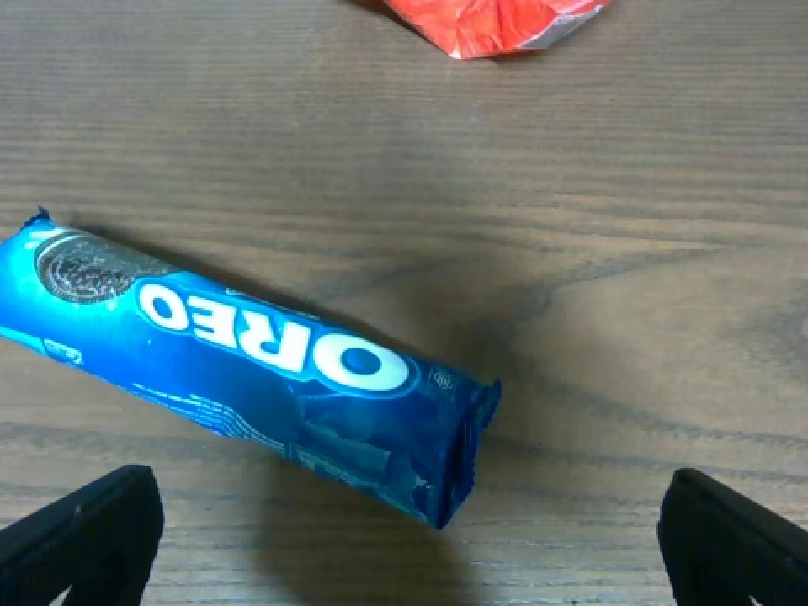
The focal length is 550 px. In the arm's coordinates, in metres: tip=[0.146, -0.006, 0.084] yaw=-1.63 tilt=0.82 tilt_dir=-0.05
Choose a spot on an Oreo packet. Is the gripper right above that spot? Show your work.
Oreo packet: at (270, 376)
Going straight down, the gripper lands at: (403, 502)
Offset right in the image ≈ -0.040 m
Offset up in the image ≈ 0.035 m
Image right, in the arm's axes = (cos(yaw), sin(yaw)) = (cos(-1.63), sin(-1.63)) = (-0.059, -0.998)
Image up, in the arm's axes = (-sin(yaw), cos(yaw)) = (0.998, -0.059)
Move = offset right × image right + offset up × image up = -0.040 × (-0.059, -0.998) + 0.035 × (0.998, -0.059) = (0.037, 0.038) m
Goal = tip + move = (0.146, -0.006) + (0.037, 0.038) = (0.183, 0.032) m
Length of the move = √(0.037² + 0.038²) = 0.053 m
Lined up (within 0.02 m)? 0.053 ≥ 0.02, so no
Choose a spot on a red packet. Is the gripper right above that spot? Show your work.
Red packet: at (478, 27)
Going straight down, the gripper lands at: (403, 502)
Offset right in the image ≈ 0.032 m
Offset up in the image ≈ 0.195 m
Image right, in the arm's axes = (cos(yaw), sin(yaw)) = (cos(-1.63), sin(-1.63)) = (-0.059, -0.998)
Image up, in the arm's axes = (-sin(yaw), cos(yaw)) = (0.998, -0.059)
Move = offset right × image right + offset up × image up = 0.032 × (-0.059, -0.998) + 0.195 × (0.998, -0.059) = (0.193, -0.043) m
Goal = tip + move = (0.146, -0.006) + (0.193, -0.043) = (0.339, -0.049) m
Length of the move = √(0.193² + (-0.043)²) = 0.198 m
Lined up (within 0.02 m)? 0.198 ≥ 0.02, so no
